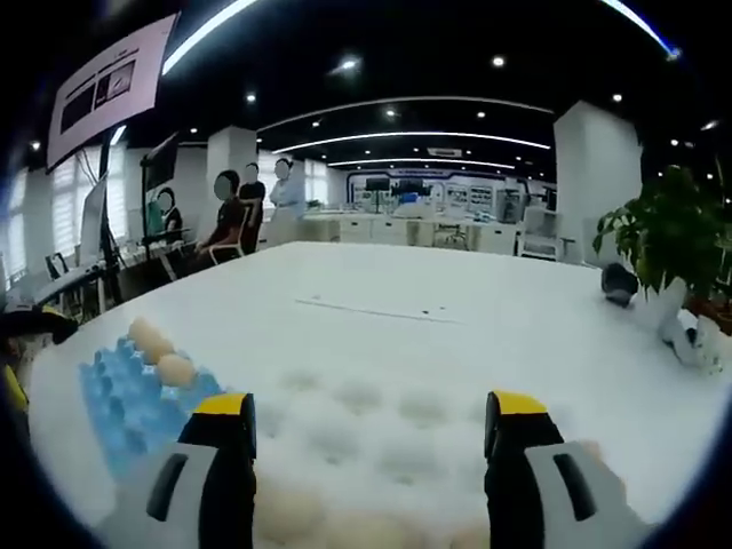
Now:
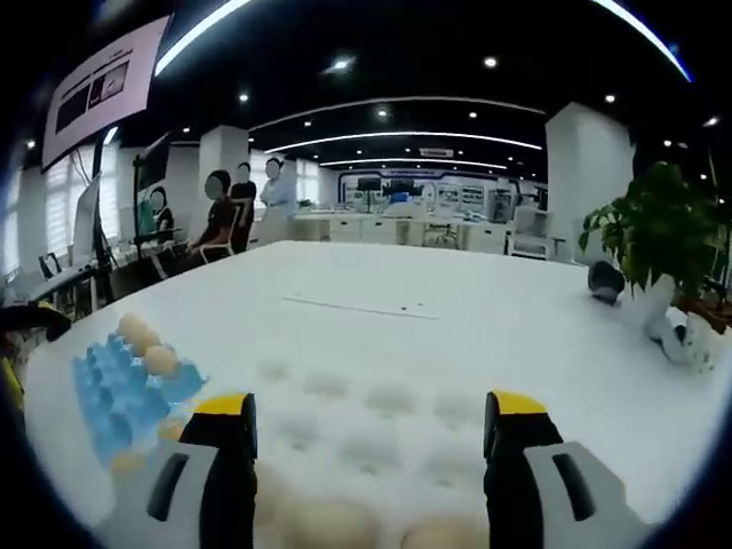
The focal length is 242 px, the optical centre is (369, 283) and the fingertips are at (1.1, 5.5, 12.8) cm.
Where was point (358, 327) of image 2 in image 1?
[375, 331]
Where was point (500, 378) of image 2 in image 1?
[514, 380]
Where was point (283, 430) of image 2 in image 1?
[299, 438]
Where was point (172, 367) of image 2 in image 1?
[189, 378]
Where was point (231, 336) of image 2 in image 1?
[247, 342]
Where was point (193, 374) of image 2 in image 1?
[212, 385]
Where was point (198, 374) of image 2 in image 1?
[217, 384]
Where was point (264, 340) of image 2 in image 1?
[281, 346]
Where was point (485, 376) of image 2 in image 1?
[497, 379]
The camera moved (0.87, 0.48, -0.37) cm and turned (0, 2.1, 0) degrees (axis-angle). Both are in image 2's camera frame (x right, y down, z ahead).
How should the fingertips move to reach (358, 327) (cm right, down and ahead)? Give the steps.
Match in image 1: (375, 331)
Lens distortion: small
Without the rotation = (375, 331) rotated by (0, -2.1, 0) degrees = (366, 331)
Shift in x = 366 - 358 = 8 px, too small to triangulate
Estimated depth ≈ 33.3 cm
Right of the camera ≈ -1.6 cm
Down from the camera ≈ 6.2 cm
Offset = (right, down, depth) - fingertips = (-1.6, 6.2, 33.3) - (1.1, 5.5, 12.8) = (-2.7, 0.7, 20.5) cm
If I closed now, would that point be between the fingertips? no
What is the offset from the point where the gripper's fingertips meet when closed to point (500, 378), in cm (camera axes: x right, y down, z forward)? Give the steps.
Match in image 1: (514, 380)
Lens distortion: too large to triangulate
Estimated depth ≈ 21.8 cm
Right of the camera ≈ 14.0 cm
Down from the camera ≈ 10.2 cm
Offset = (right, down, depth) - fingertips = (14.0, 10.2, 21.8) - (1.1, 5.5, 12.8) = (12.9, 4.7, 9.0) cm
If I closed now, would that point be between the fingertips? no
